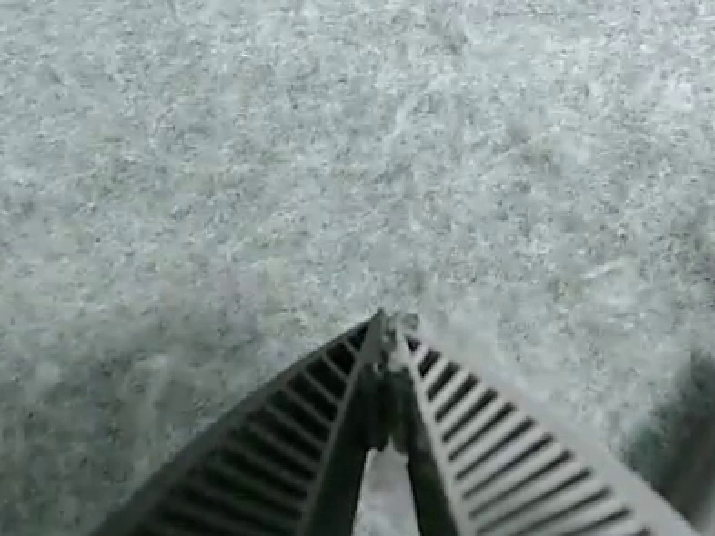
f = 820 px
(1) What depth does the camera see pixel 284,178 at? Roughly is fine. Tell me briefly.
Solution: I'd estimate 0.21 m.
(2) please estimate depth for pixel 415,233
Roughly is fine. Tell me briefly.
Solution: Close to 0.20 m.
(3) Can you tell if pixel 652,135 is closer to the camera than pixel 708,415? Yes or no?
Solution: no
(4) Distance of pixel 410,191 from the lens? Roughly is fine. Tell me briefly.
Solution: That's 0.21 m.
(5) What is the depth value of pixel 115,244? Roughly is fine. Tell me briefly.
Solution: Maybe 0.20 m.
(6) How far away from the viewer does pixel 346,277 sit? Roughly is fine. Tell me briefly.
Solution: Its depth is about 0.19 m.
(7) From pixel 346,277, how far is pixel 284,178? Roughly is fine. Tell me briefly.
Solution: Close to 0.03 m.
